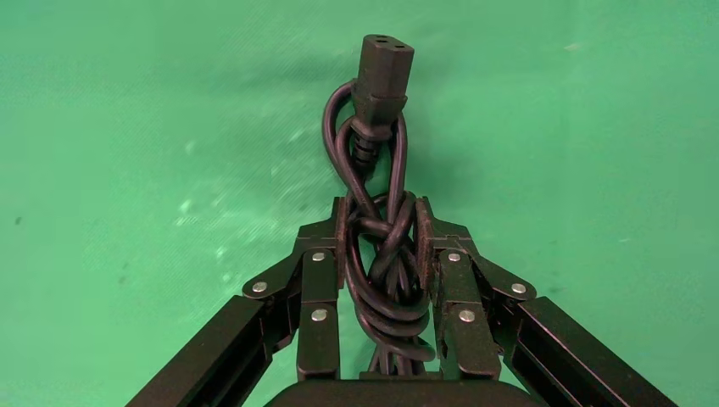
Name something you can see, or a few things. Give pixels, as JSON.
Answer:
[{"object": "power cord", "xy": [383, 80]}]

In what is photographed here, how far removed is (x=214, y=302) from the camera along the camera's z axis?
0.208 m

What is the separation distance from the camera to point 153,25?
7.06 inches

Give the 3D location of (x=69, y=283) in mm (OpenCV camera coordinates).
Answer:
(-165, 43, 208)

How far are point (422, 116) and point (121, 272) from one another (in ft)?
0.612

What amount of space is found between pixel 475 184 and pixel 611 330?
0.396ft

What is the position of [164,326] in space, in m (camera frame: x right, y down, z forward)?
(-0.113, 0.068, 0.212)

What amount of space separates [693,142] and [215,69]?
0.247 m

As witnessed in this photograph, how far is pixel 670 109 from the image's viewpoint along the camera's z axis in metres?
0.186

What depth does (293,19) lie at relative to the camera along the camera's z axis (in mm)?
177

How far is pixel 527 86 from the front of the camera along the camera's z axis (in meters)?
0.184

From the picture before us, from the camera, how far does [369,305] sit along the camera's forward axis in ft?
0.513

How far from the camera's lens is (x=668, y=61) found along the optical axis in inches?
7.15

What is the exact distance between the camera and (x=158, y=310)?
21.0 centimetres

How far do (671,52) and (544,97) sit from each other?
6.4 cm
